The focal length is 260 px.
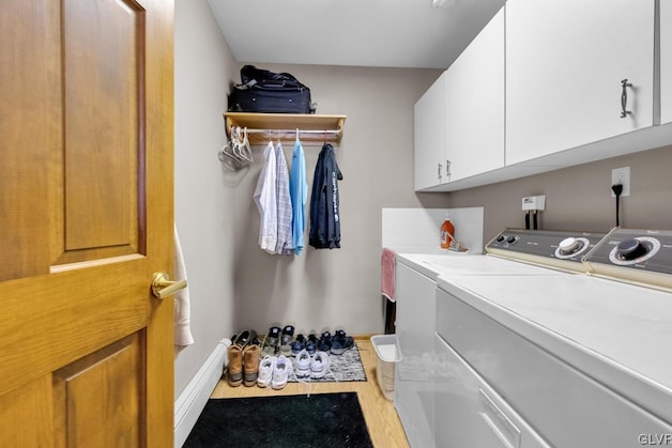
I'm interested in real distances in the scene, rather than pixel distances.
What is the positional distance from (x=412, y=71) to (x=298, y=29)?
1055 millimetres

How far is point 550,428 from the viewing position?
0.46 meters

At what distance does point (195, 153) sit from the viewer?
1462mm

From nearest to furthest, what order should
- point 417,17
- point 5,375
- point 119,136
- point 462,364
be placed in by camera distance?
point 5,375, point 119,136, point 462,364, point 417,17

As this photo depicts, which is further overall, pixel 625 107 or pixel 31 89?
pixel 625 107

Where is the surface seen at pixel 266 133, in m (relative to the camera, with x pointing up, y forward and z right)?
(0.72, 2.07, -0.55)

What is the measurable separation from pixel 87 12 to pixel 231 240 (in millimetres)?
1689

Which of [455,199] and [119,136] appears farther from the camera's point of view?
[455,199]

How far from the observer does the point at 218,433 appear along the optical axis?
1.35 metres

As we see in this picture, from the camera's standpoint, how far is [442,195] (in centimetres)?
235

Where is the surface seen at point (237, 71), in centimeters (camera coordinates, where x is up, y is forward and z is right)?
(128, 219, -83)

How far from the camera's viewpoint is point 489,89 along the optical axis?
1.24 meters

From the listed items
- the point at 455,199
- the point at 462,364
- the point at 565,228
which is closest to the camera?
the point at 462,364

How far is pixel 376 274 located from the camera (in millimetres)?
2341

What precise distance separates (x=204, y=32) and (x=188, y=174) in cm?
90

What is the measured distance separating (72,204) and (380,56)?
226 cm

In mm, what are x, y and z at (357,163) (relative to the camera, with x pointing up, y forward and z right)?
(535, 2305, 190)

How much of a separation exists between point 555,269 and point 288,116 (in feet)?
5.82

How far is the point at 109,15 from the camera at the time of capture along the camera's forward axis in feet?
1.87

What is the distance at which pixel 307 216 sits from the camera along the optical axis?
7.35 ft

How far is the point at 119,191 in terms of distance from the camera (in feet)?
1.97

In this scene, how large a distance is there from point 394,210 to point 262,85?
4.78 feet

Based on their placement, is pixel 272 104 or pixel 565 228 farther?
pixel 272 104
